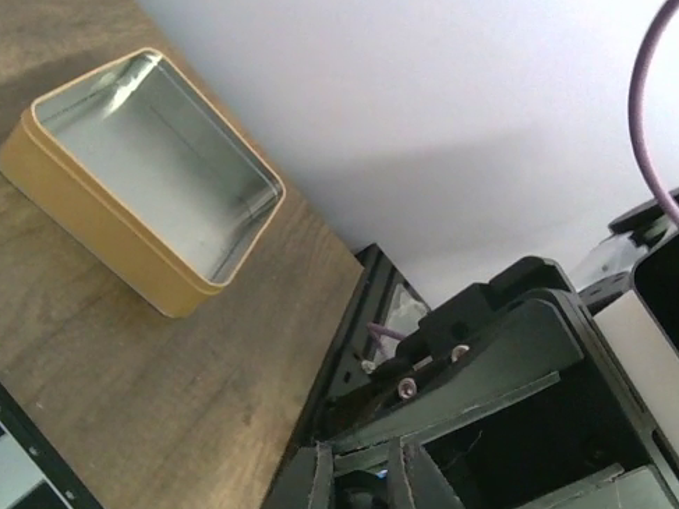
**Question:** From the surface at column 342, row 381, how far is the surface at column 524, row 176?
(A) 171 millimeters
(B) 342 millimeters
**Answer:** B

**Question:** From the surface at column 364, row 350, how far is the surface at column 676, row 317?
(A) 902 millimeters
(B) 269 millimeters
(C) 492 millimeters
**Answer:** C

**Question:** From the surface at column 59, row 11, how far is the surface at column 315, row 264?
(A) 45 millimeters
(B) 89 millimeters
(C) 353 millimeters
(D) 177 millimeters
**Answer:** C

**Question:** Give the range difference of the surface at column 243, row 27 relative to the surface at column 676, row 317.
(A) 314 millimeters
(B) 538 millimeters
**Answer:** B

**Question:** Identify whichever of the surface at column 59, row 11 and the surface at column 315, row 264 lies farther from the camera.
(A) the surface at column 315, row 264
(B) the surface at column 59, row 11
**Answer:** A

